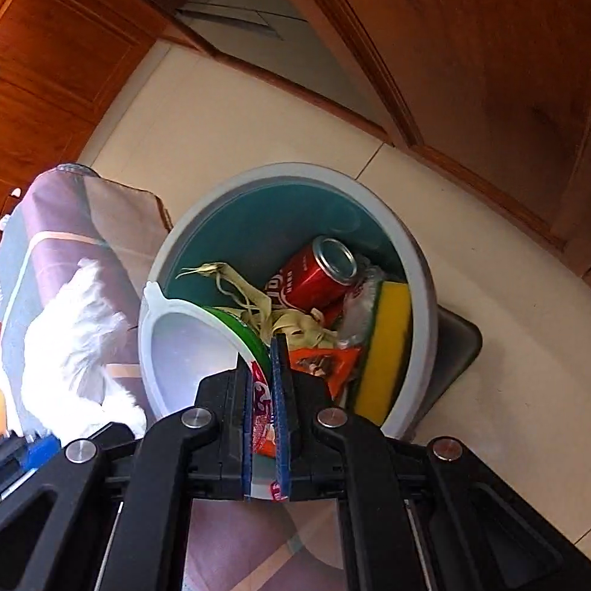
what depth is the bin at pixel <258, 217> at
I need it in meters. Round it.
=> Somewhere near 0.31 m.
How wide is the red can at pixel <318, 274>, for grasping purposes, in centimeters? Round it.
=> Roughly 8 cm.
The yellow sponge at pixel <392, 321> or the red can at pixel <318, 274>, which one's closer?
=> The yellow sponge is closest.
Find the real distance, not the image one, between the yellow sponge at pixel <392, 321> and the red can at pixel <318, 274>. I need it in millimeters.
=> Estimated: 91 mm.
